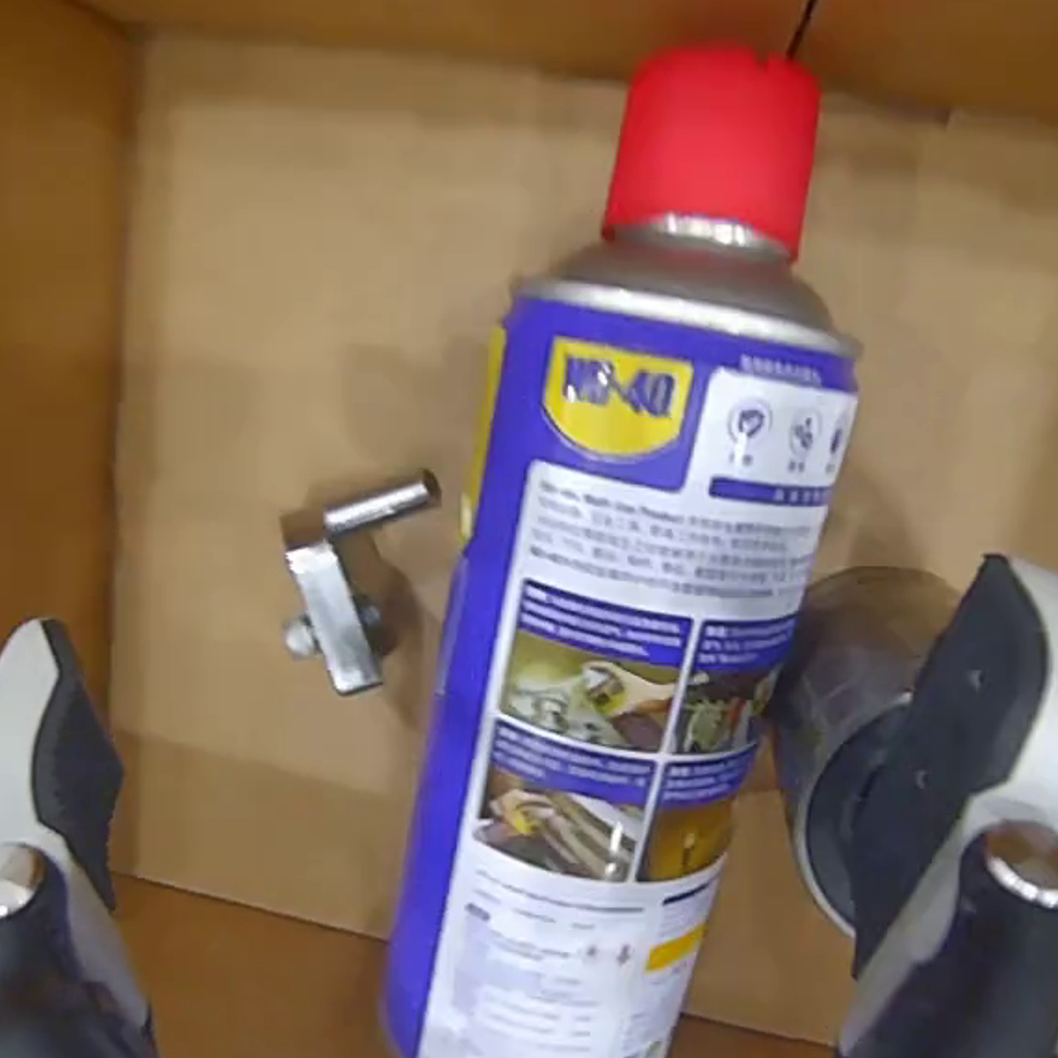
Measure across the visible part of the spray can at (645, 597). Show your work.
Real size ≈ 6.0 cm
Endpoints: (458, 560), (792, 627)
Size in pixels = √((792 - 458)² + (627 - 560)²) = 341 px
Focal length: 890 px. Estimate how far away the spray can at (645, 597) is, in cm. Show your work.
Depth = focal length × real size / size in pixels = 890 × 6.0 / 341 = 15.7 cm
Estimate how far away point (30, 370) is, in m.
0.177
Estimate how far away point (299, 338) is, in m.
0.208
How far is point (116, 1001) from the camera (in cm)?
7.4
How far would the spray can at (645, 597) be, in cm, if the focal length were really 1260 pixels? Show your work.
Depth = focal length × real size / size in pixels = 1260 × 6.0 / 341 = 22.2 cm
